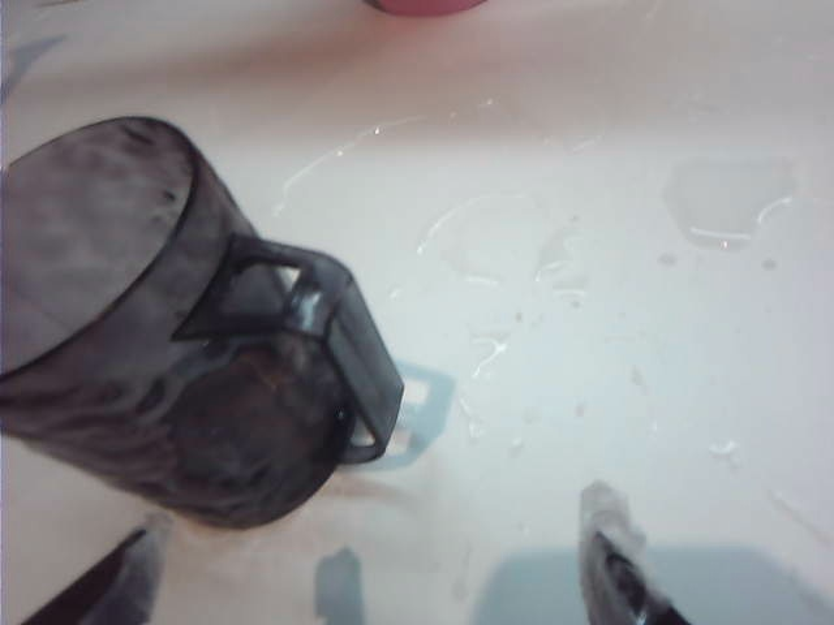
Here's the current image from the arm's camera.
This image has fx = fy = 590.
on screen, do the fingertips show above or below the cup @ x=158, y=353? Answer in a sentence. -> The fingertips appear below the cup @ x=158, y=353 in the photo.
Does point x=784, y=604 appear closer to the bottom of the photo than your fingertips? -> Yes.
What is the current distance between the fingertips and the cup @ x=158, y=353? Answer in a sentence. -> The separation between the fingertips and the cup measures 2.4 inches.
